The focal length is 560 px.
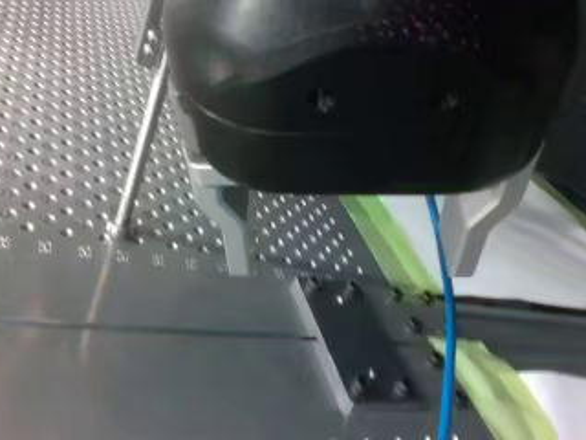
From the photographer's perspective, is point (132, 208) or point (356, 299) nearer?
point (132, 208)

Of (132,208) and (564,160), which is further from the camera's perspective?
(564,160)

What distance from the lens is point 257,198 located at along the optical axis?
434mm

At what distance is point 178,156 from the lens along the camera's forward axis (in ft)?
1.445

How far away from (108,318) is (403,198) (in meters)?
0.348

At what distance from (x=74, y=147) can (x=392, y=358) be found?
257mm

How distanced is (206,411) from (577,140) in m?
0.787

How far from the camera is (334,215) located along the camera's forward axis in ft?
1.523

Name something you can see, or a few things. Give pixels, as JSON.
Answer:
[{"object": "cable", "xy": [451, 310]}]

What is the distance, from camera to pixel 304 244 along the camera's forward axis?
40.9 cm

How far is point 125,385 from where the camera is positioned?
0.250m

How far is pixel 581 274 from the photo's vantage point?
58.3cm

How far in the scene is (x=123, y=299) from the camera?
293 mm

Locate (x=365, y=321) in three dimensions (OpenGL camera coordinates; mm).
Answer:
(46, -65, -352)

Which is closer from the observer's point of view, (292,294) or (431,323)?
(292,294)

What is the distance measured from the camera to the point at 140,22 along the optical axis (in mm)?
660

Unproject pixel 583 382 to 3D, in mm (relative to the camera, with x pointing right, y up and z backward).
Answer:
(207, -116, -390)

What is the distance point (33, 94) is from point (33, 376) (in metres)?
0.266
